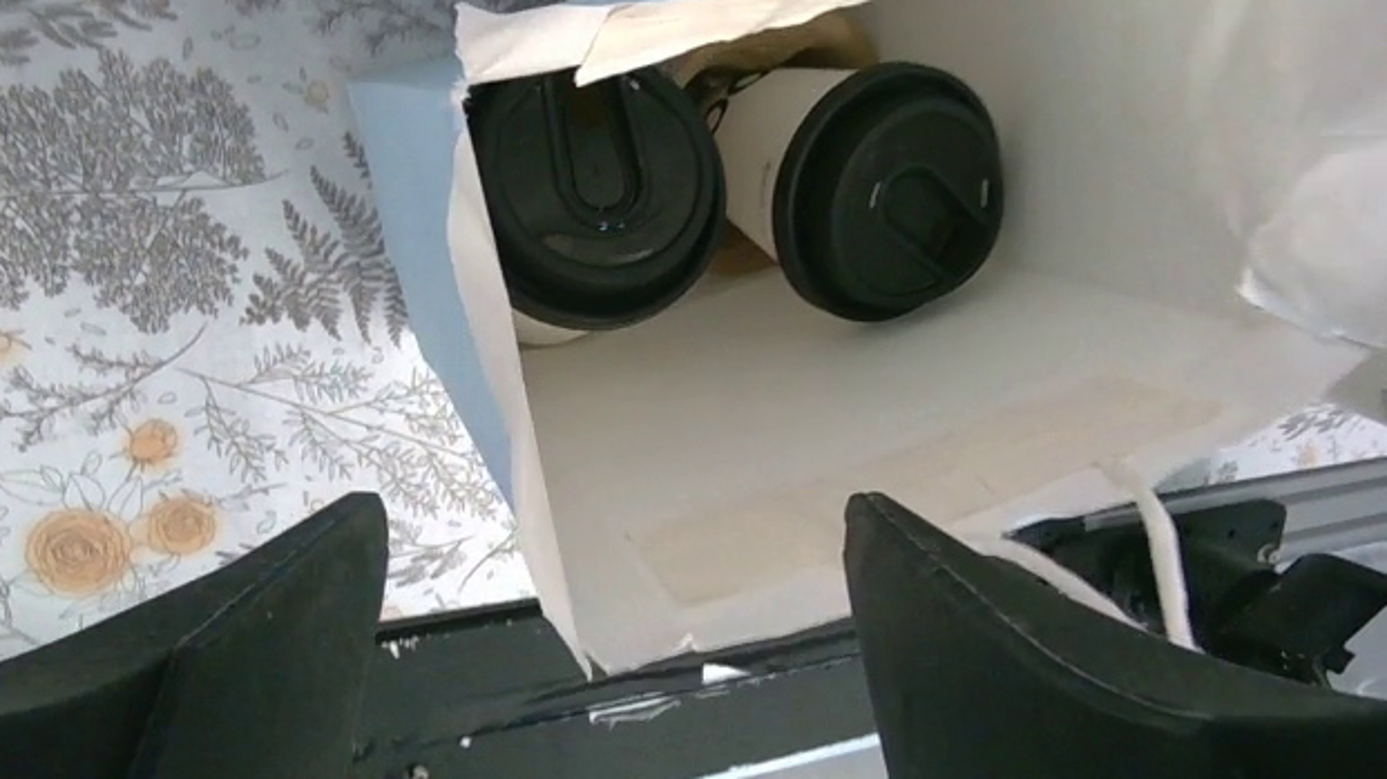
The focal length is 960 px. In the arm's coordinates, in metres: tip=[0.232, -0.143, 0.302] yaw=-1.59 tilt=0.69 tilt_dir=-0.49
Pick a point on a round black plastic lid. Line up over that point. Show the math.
Round black plastic lid: pixel (890, 184)
Going straight down, the gripper lands at: (391, 256)
Offset right in the image: about 0.144 m
Offset up in the image: about 0.037 m
Image right, in the arm's axes = (cos(yaw), sin(yaw)) = (cos(-1.59), sin(-1.59)) = (-0.019, -1.000)
Image up, in the arm's axes = (-sin(yaw), cos(yaw)) = (1.000, -0.019)
Move = offset right * image right + offset up * image up = 0.144 * (-0.019, -1.000) + 0.037 * (1.000, -0.019) = (0.034, -0.145) m
Target = tip + move = (0.232, -0.143) + (0.034, -0.145) = (0.266, -0.288) m
Length of the move = sqrt(0.034^2 + (-0.145)^2) = 0.149 m
Lined up before the move (within 0.02 m)? 0.149 >= 0.02, so no
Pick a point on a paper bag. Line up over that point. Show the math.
Paper bag: pixel (1178, 34)
Going straight down, the gripper lands at: (391, 256)
Offset right in the image: about 0.188 m
Offset up in the image: about 0.081 m
Image right, in the arm's axes = (cos(yaw), sin(yaw)) = (cos(-1.59), sin(-1.59)) = (-0.019, -1.000)
Image up, in the arm's axes = (-sin(yaw), cos(yaw)) = (1.000, -0.019)
Move = offset right * image right + offset up * image up = 0.188 * (-0.019, -1.000) + 0.081 * (1.000, -0.019) = (0.077, -0.190) m
Target = tip + move = (0.232, -0.143) + (0.077, -0.190) = (0.309, -0.333) m
Length of the move = sqrt(0.077^2 + (-0.190)^2) = 0.205 m
Lined up before the move (within 0.02 m)? 0.205 >= 0.02, so no
